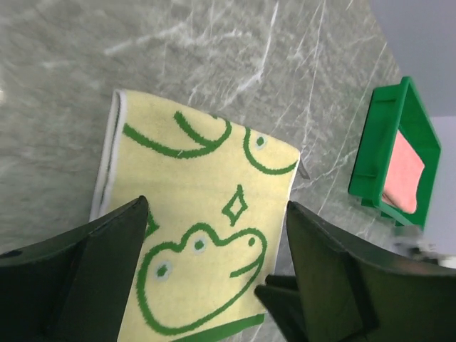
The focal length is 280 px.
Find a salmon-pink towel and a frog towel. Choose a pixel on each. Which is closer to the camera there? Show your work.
Salmon-pink towel: at (406, 167), depth ~ 58.6 cm
Frog towel: at (214, 178), depth ~ 29.3 cm
Depths: 29.3 < 58.6
Closer to the camera: frog towel
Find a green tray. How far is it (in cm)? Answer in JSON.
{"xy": [396, 108], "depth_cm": 48.9}
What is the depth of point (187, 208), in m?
0.273
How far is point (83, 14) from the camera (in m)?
0.200
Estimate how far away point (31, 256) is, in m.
0.073
